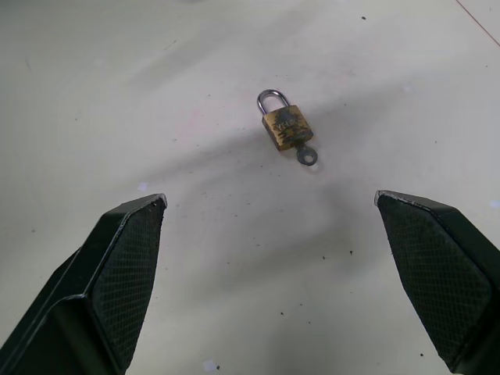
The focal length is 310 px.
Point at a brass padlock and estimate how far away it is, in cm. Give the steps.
Pixel: (285, 124)
Edges: (271, 137), (304, 118)
Span in the image = √((304 − 271)² + (137 − 118)²) = 38 px
True span ≈ 2.1 cm
Distance = focal length × true span / span in the image = 310 × 2.1 / 38 = 17.1 cm
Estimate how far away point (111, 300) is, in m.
0.064
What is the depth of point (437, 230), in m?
0.071
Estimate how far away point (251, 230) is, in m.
0.157
